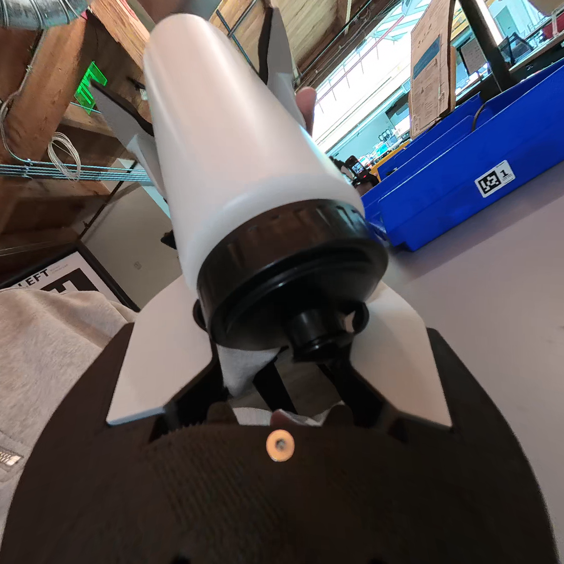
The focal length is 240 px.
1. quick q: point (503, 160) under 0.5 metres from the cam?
Yes.
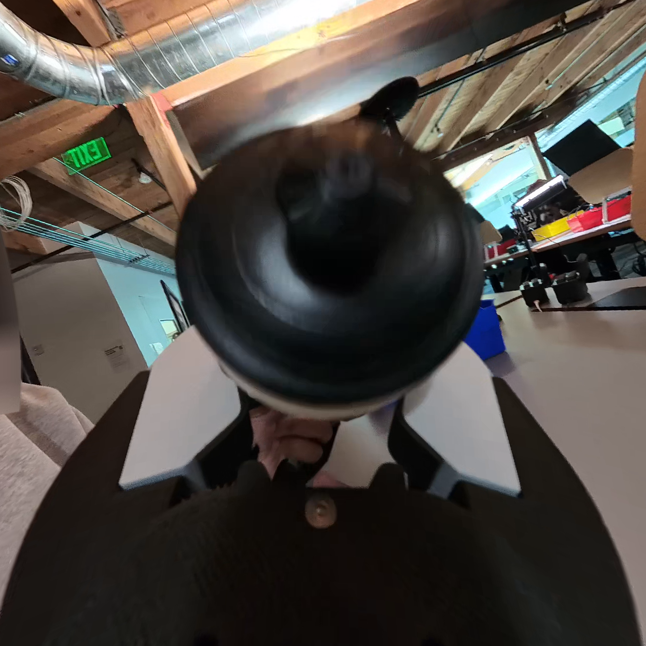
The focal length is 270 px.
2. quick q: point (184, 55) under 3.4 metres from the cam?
Yes.
